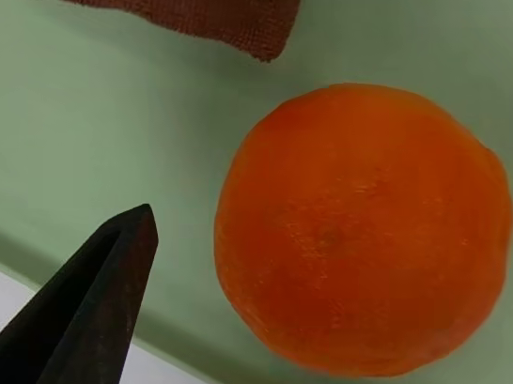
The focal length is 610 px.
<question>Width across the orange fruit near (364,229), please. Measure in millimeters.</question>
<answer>67 mm.</answer>
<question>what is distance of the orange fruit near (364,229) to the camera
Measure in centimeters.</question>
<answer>12.5 cm.</answer>
